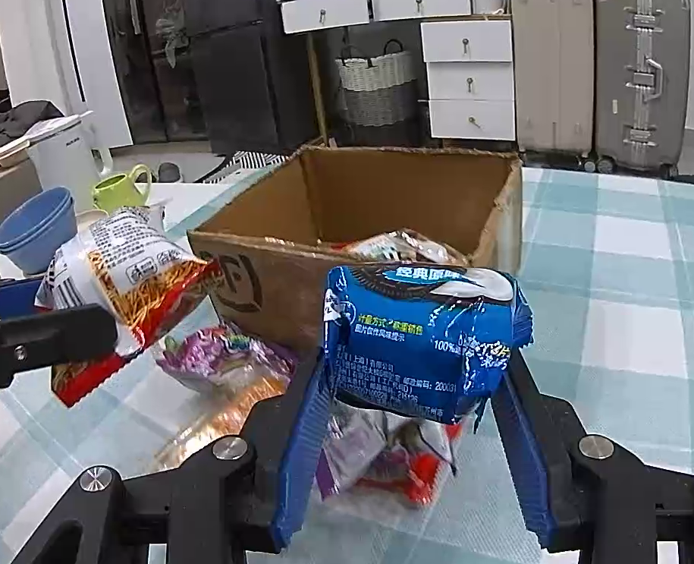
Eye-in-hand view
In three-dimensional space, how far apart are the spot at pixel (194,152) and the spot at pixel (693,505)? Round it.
Best guess: 303 cm.
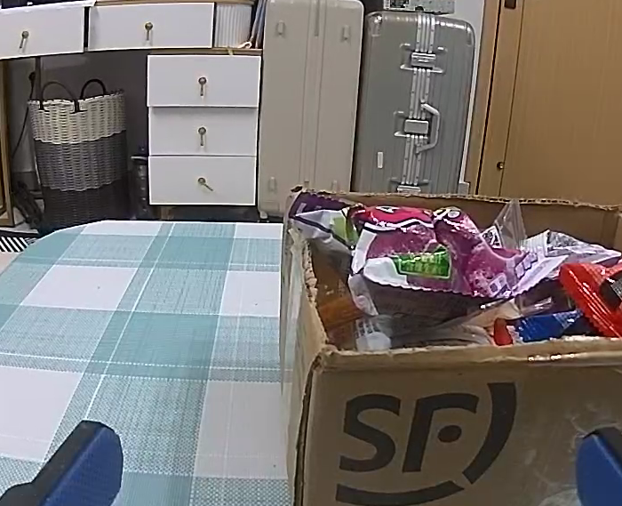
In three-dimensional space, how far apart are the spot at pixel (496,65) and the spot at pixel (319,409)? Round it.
Best guess: 297 cm.
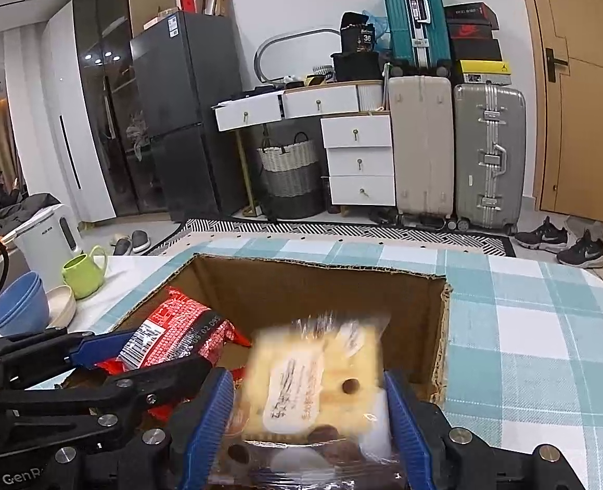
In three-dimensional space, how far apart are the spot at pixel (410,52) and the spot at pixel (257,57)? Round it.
Best guess: 113 cm.
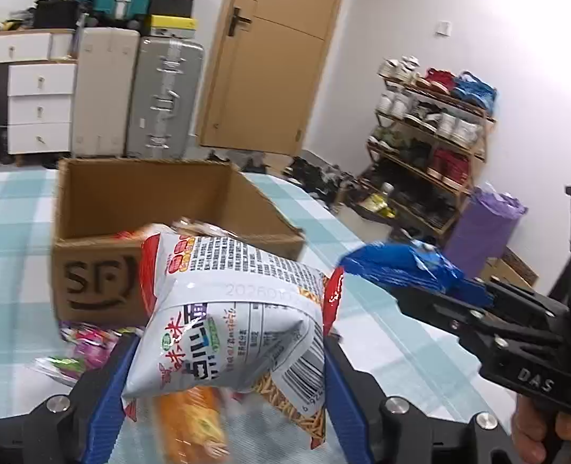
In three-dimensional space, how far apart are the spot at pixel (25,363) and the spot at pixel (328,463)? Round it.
Best guess: 34 cm.
